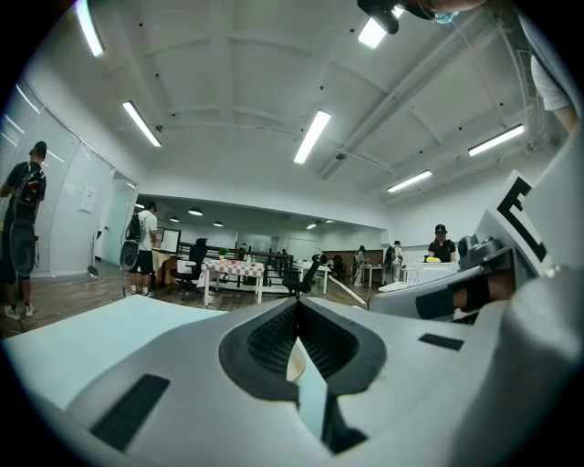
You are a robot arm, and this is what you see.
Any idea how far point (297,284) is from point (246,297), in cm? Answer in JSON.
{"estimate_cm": 108}
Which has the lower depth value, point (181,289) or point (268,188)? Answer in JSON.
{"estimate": "point (181,289)"}
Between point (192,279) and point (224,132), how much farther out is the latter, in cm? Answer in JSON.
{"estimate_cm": 54}
